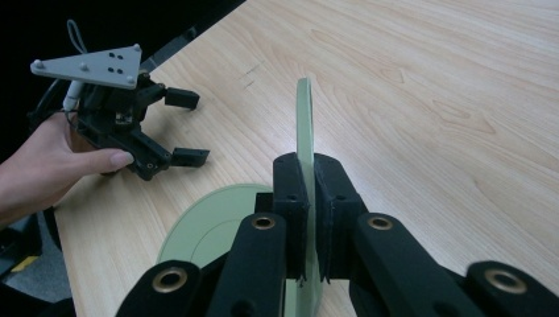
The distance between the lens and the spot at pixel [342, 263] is 8.0 centimetres.
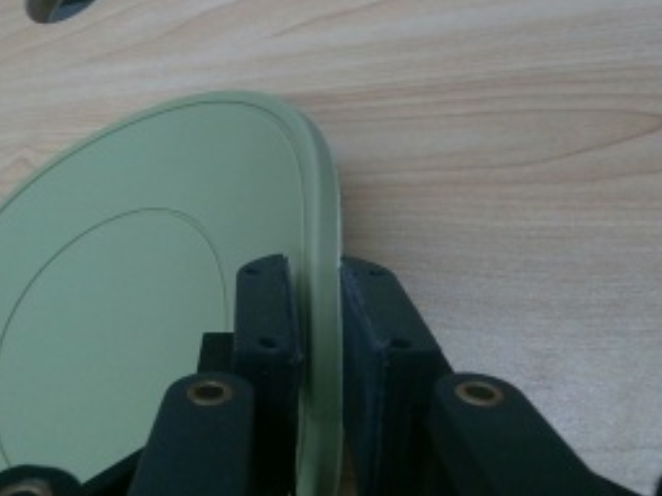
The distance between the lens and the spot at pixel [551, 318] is 13.2 centimetres.
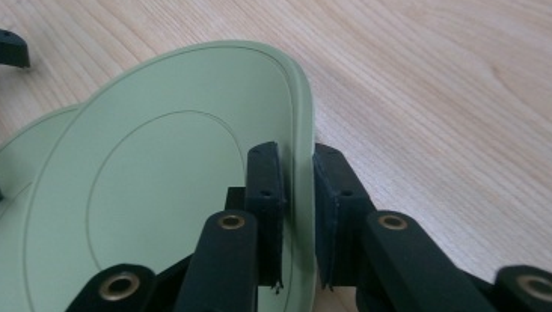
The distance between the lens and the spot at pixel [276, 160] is 9.2 centimetres.
